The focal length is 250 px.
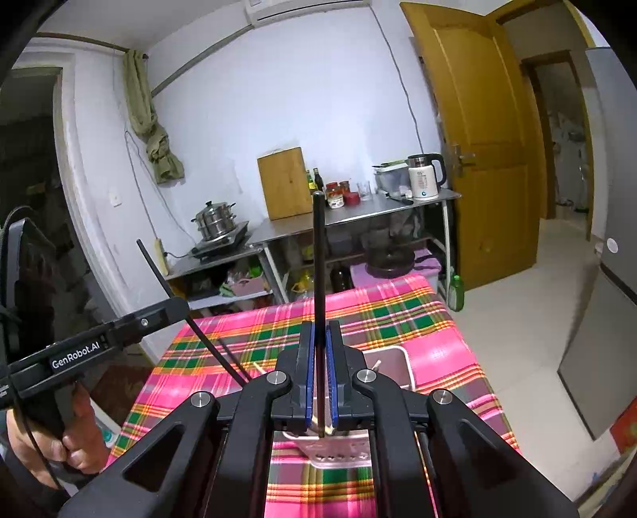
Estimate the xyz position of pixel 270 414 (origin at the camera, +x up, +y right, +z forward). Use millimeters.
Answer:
(-44, -14, 64)

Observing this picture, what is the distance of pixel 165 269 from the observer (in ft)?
4.466

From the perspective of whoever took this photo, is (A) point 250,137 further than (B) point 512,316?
Yes

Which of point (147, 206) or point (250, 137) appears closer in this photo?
point (147, 206)

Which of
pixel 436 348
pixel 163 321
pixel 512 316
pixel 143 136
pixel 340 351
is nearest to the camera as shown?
pixel 340 351

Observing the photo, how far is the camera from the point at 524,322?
1.056m

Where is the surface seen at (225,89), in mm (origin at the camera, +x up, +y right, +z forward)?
(1243, -638, 1290)

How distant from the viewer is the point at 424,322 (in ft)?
1.539

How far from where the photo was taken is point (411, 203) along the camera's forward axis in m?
1.142

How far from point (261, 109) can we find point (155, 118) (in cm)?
76.5

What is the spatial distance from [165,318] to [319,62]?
5.824 ft

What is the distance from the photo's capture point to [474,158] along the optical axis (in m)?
1.111

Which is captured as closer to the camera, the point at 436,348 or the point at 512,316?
the point at 436,348

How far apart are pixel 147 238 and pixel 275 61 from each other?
1445mm

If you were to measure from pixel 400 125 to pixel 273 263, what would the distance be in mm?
1236

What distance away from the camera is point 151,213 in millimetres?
1321

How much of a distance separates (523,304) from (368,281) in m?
1.095

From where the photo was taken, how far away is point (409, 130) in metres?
1.393

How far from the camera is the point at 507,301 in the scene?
4.118 ft

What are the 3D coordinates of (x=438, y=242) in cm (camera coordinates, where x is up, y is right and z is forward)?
(16.1, 76.4, 141.3)

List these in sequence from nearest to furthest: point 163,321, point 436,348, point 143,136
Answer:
point 163,321 → point 436,348 → point 143,136

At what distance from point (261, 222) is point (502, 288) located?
180.4 cm

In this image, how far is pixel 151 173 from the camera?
134.8 cm
